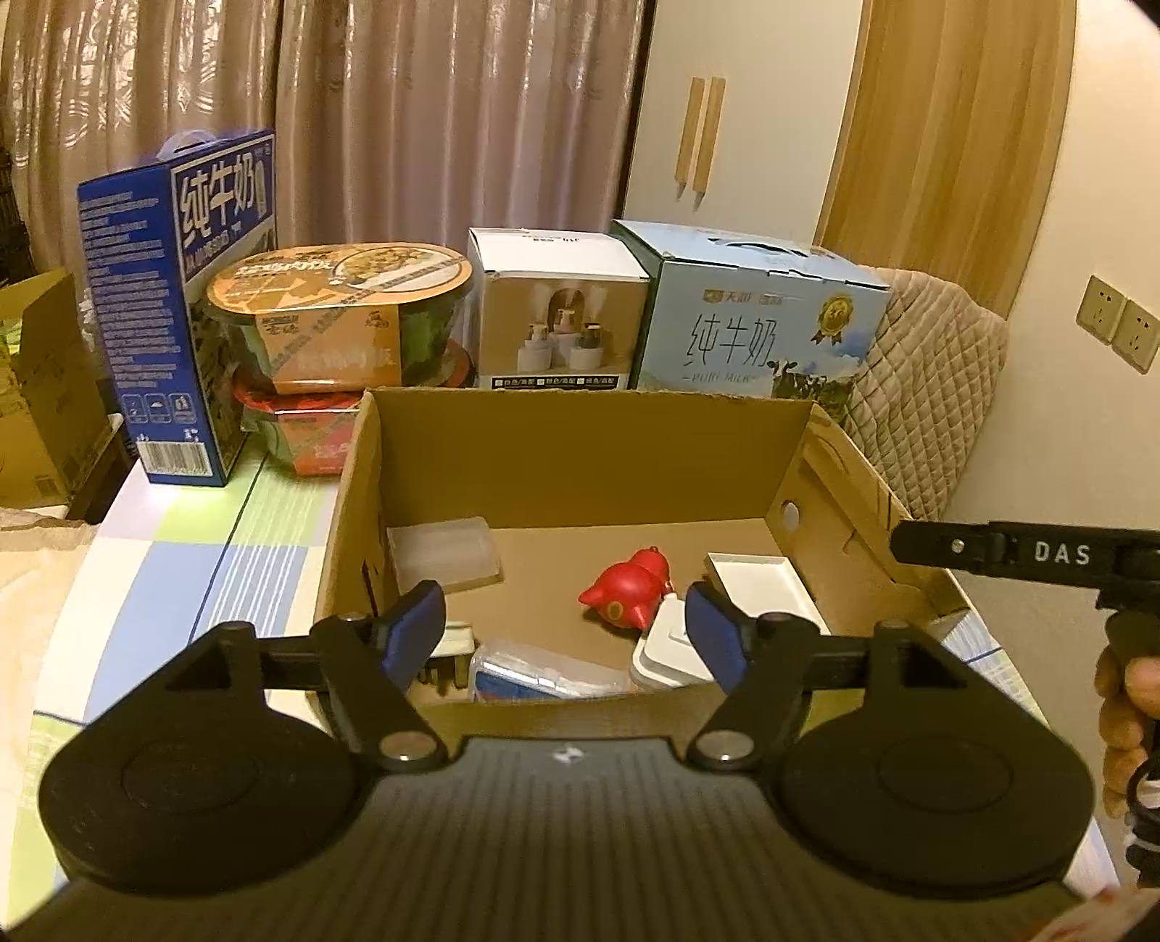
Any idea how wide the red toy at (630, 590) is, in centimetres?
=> roughly 4.2 centimetres
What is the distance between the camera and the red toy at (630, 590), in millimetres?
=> roughly 338 millimetres
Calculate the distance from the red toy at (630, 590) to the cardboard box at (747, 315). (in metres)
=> roughly 0.258 metres
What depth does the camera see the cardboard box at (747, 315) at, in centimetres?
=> roughly 43.8 centimetres
